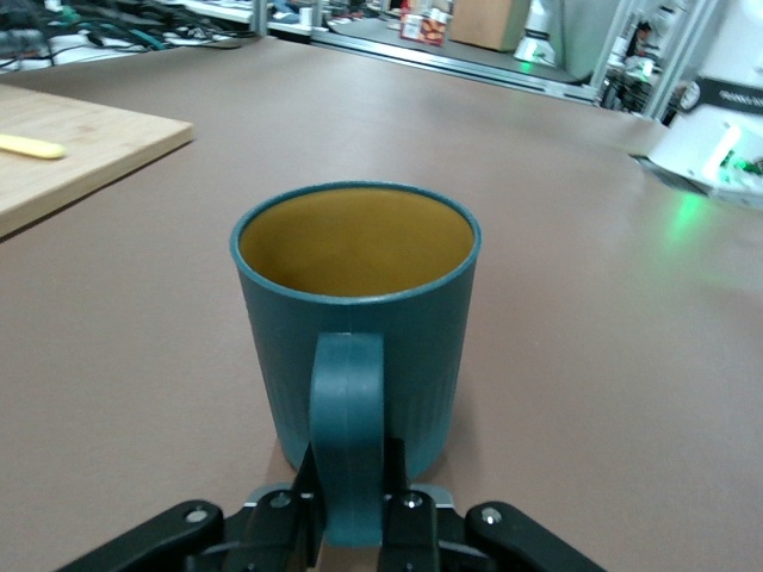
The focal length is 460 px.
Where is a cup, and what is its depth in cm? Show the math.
Position in the image: (355, 268)
Opposite edges: (341, 182), (414, 476)
Apparent span = √((414 − 341)² + (476 − 182)²) = 303 px
Actual span ≈ 11.1 cm
Distance = focal length × actual span ÷ apparent span = 460 × 11.1 ÷ 303 = 16.9 cm
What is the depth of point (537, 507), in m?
0.193
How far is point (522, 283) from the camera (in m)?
0.356
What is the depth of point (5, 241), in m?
0.285
